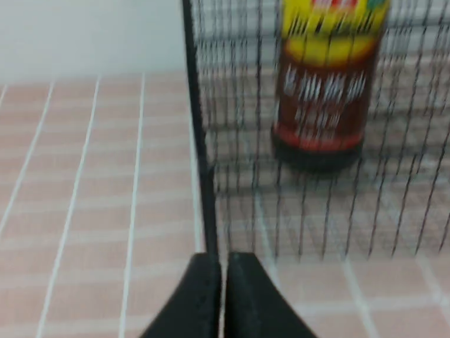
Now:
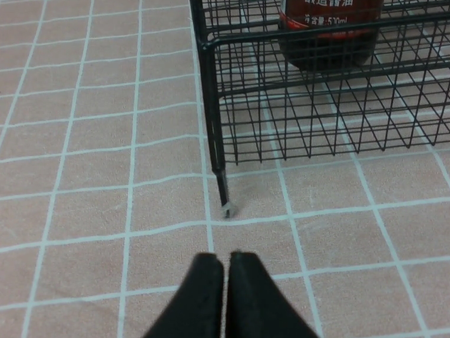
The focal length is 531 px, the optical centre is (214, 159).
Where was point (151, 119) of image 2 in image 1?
[149, 209]
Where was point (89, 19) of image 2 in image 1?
[93, 107]
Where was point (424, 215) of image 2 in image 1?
[409, 316]
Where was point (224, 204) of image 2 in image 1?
hidden
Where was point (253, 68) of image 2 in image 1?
[247, 163]
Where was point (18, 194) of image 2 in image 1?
[17, 281]
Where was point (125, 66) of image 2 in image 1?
[125, 156]
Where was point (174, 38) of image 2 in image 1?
[172, 129]
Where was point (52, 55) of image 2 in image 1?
[55, 141]
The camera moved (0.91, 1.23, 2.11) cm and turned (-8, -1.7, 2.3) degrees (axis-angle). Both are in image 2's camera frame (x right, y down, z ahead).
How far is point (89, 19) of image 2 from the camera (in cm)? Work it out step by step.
Same point in image 1: (93, 107)
Lens distortion: small
Without the rotation = (93, 107) rotated by (8, 1.7, -2.3) degrees = (103, 36)
Parallax in y = 36 - 19 = 17 px
Pixels from centre = 36 - 159 = -123 px
Depth = (focal length * move down - pixels from centre * move ahead) / parallax = (531 * 1.23 - (-123) * 2.11) / 17 = (653.13 - (-259.53)) / 17 = 912.66 / 17 = 53.7 cm
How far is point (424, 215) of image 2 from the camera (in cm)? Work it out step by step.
Same point in image 1: (409, 316)
Lens distortion: small
Without the rotation = (409, 316) rotated by (8, 1.7, -2.3) degrees = (426, 231)
Parallax in y = 231 - 215 = 16 px
Pixels from centre = 231 - 159 = 72 px
Depth = (focal length * move down - pixels from centre * move ahead) / parallax = (531 * 1.23 - 72 * 2.11) / 16 = (653.13 - 151.92) / 16 = 501.21 / 16 = 31.3 cm
